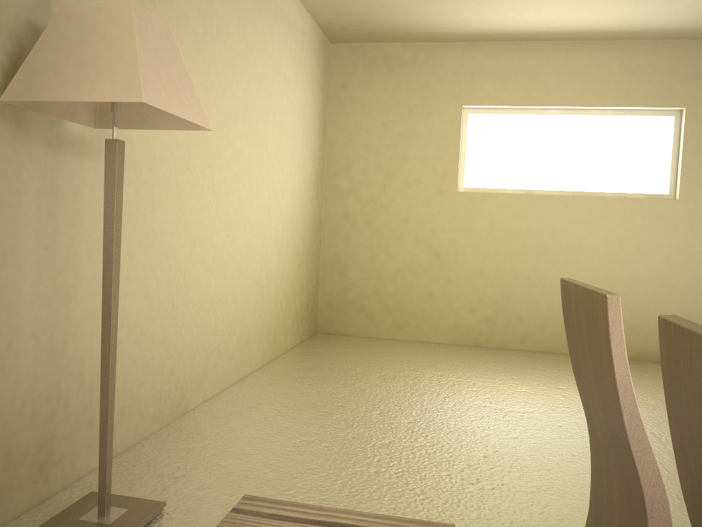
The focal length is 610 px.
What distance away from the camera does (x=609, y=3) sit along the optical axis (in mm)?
4823

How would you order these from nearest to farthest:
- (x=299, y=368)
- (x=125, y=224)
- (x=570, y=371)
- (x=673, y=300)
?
(x=125, y=224), (x=299, y=368), (x=570, y=371), (x=673, y=300)

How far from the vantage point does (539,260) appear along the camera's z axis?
5.91 metres

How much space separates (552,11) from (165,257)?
3858 mm

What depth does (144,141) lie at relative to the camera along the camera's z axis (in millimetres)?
2869

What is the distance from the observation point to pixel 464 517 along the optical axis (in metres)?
2.36

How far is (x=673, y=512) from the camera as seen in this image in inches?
98.7

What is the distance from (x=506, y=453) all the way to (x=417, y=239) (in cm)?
327

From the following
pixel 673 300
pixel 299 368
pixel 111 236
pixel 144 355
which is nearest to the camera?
pixel 111 236

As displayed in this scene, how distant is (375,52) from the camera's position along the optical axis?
6.14 metres

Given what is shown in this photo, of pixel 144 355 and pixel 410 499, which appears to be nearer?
pixel 410 499

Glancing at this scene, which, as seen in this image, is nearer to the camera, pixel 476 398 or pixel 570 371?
pixel 476 398

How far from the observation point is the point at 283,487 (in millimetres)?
2556

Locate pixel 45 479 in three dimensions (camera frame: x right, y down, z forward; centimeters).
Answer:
(-117, 83, 232)

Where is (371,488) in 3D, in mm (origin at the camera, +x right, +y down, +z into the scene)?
(86, 958, 2585)

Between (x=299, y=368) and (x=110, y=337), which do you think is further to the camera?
(x=299, y=368)

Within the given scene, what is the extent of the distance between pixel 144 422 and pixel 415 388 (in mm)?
1978

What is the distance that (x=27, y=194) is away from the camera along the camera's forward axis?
214cm

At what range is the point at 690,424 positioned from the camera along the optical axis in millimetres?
568

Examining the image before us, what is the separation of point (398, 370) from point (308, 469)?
217 centimetres

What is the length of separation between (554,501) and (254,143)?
2956 mm

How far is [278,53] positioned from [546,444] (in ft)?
11.0

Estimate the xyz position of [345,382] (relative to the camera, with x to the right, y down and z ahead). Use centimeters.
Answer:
(-4, 86, 438)
